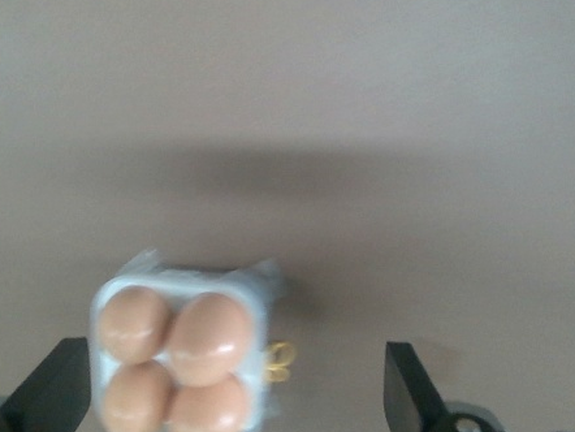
[request] Say whether the orange-brown egg near (134, 318) is left of the gripper.
[reply] Yep
[request] Is the gripper going to be short of the orange-brown egg near (134, 318) even after moving 3 inches in the direction it points?
[reply] Yep
